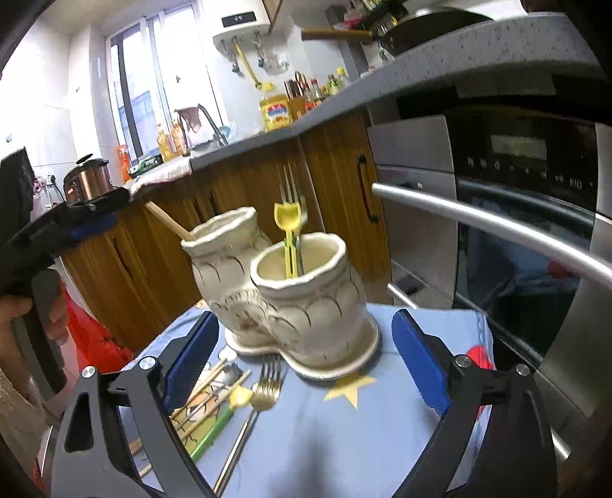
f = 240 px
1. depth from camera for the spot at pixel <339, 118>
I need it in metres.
0.464 metres.
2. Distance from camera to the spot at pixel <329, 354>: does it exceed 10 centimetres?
Yes.
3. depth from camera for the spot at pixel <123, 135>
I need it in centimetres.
108.7 centimetres.
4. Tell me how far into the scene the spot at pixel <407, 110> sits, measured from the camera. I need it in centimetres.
37.4 centimetres.
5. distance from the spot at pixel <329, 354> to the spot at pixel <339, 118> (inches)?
18.9 inches.
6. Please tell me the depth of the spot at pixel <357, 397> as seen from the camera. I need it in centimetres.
17.3 centimetres.
